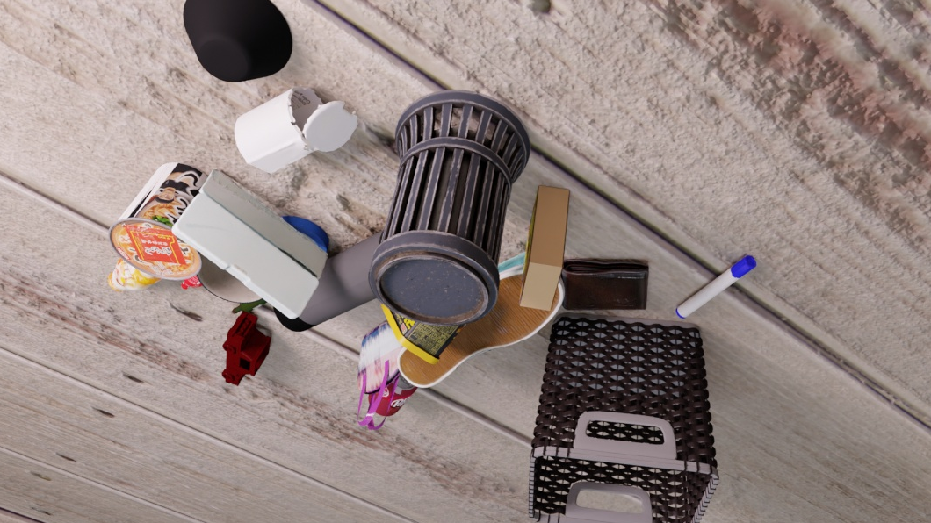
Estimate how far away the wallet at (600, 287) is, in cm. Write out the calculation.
Opposite edges: (563, 284), (648, 284)
Real size parallel to the image plane ≈ 11.9 cm
Size in the image = 648 - 563 = 85 px
Focal length ≈ 810 px
Depth = focal length * real size / size in the image = 810 * 11.9 / 85 = 113.4 cm
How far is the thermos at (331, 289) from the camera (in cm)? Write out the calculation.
Opposite edges: (282, 323), (379, 234)
Real size parallel to the image plane ≈ 19.4 cm
Size in the image = sqrt((379 - 282)^2 + (323 - 234)^2) = 132 px
Depth = focal length * real size / size in the image = 810 * 19.4 / 132 = 119.0 cm
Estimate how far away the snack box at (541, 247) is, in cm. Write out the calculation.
Opposite edges: (553, 186), (537, 309)
Real size parallel to the image plane ≈ 15.5 cm
Size in the image = sqrt((553 - 537)^2 + (309 - 186)^2) = 124 px
Depth = focal length * real size / size in the image = 810 * 15.5 / 124 = 101.2 cm
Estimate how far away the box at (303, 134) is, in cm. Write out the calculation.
Opposite edges: (241, 155), (354, 113)
Real size parallel to the image plane ≈ 14.0 cm
Size in the image = sqrt((354 - 241)^2 + (155 - 113)^2) = 121 px
Depth = focal length * real size / size in the image = 810 * 14.0 / 121 = 93.7 cm
